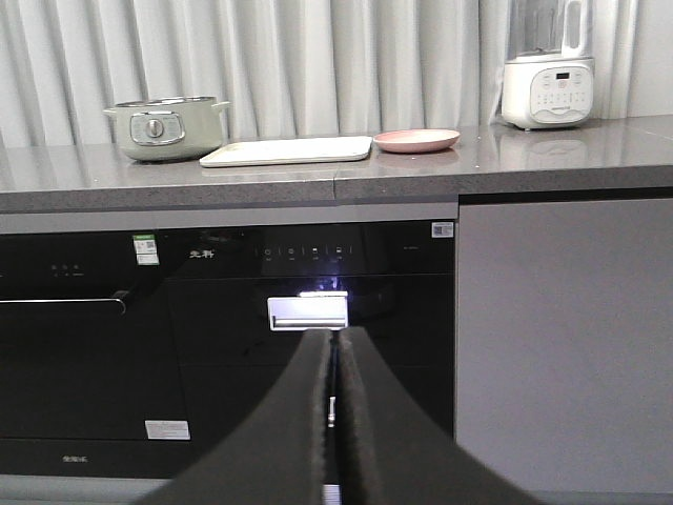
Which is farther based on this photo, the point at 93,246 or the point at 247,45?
the point at 247,45

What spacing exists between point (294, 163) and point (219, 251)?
0.253 meters

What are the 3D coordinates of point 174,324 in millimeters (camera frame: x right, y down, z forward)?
(-346, 190, 1114)

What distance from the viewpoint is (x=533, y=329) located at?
103.0 cm

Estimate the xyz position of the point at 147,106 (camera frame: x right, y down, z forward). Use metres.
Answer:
(-0.426, -0.291, 1.182)

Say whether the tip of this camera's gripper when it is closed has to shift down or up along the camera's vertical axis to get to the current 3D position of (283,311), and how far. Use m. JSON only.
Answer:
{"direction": "down", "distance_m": 0.129}

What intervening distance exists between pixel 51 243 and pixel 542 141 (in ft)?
3.547

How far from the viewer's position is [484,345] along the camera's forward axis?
1.054 m

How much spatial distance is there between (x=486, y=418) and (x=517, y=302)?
278mm

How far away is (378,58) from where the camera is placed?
1.494 meters

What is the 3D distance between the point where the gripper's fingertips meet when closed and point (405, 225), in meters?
0.881

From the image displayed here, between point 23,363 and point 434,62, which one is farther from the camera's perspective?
point 434,62

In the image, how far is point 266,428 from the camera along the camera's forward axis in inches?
2.99

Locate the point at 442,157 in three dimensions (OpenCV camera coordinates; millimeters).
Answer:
(220, -163, 1085)

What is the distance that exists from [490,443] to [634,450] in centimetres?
29.6

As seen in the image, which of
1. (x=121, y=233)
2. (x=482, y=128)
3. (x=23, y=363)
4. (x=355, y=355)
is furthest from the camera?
(x=482, y=128)

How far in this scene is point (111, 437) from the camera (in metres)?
1.232

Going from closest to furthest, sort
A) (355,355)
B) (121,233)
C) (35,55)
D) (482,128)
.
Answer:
(355,355)
(121,233)
(482,128)
(35,55)

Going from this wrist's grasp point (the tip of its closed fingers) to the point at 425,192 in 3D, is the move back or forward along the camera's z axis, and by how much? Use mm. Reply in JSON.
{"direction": "forward", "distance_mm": 833}

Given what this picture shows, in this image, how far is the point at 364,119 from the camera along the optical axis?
1.554 metres

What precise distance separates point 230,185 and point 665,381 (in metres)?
0.935

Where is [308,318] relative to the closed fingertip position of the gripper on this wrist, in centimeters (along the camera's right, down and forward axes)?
(-5.8, 14.2, 95.8)

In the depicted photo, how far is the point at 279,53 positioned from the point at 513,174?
854mm

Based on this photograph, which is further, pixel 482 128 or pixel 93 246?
pixel 482 128

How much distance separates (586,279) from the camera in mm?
984

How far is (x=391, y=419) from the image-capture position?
0.261ft

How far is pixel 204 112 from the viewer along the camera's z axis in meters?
1.239
